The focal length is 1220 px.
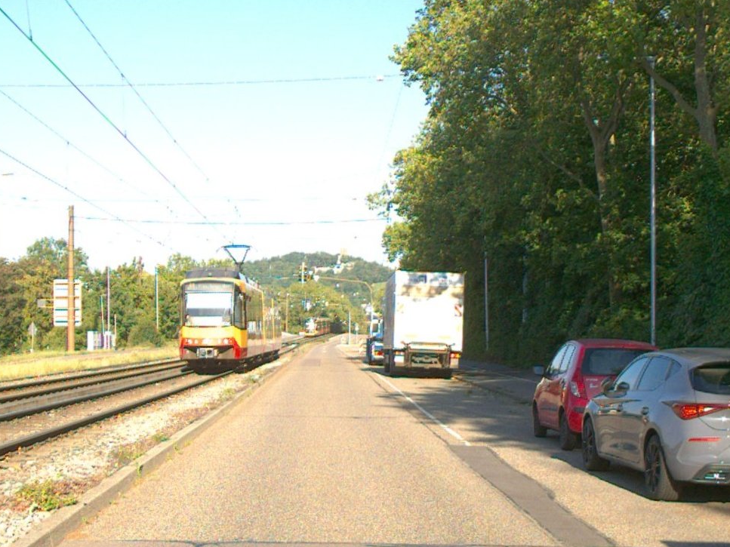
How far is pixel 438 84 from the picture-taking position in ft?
179

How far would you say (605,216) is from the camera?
132 ft

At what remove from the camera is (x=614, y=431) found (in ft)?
44.8

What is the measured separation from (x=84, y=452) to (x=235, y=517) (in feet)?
16.8

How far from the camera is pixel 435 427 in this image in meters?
20.7

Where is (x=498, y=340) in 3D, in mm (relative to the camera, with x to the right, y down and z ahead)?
(6928, 3337, 64007)

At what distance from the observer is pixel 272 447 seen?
16389 mm

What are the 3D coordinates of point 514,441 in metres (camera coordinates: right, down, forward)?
(2.26, 2.42, 18.52)

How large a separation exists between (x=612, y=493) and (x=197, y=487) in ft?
13.7

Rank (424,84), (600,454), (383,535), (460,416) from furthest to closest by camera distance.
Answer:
1. (424,84)
2. (460,416)
3. (600,454)
4. (383,535)

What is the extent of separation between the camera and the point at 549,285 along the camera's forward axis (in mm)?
48492

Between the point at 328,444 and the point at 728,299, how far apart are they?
13308 mm

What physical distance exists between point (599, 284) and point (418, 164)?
108 feet

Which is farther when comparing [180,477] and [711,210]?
[711,210]

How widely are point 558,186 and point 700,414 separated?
35906mm

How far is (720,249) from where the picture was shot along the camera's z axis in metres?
28.7

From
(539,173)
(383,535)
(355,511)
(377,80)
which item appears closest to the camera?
(383,535)

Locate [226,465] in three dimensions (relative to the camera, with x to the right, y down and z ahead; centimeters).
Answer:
(-160, 212, 1397)

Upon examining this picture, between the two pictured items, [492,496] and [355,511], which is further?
[492,496]

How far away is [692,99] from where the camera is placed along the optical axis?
116 feet

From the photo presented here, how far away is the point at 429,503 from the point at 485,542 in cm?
201

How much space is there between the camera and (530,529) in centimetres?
978

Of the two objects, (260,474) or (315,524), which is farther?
(260,474)
